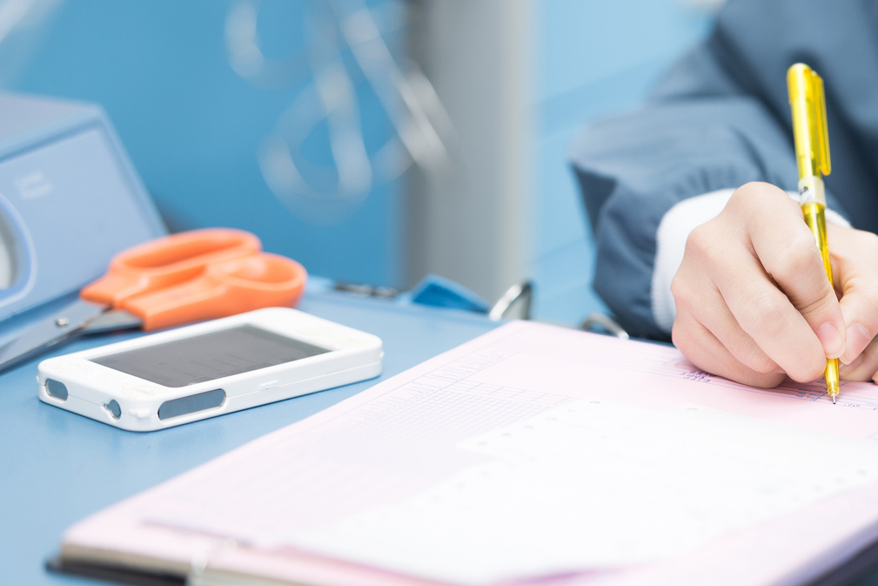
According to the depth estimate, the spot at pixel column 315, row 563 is forty-five centimetres from the camera.
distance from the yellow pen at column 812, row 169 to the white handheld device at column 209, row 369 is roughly twenty-five centimetres
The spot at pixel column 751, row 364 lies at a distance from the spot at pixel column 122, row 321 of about twenty-seven centimetres.
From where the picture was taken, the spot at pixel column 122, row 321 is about sixty-six centimetres away.
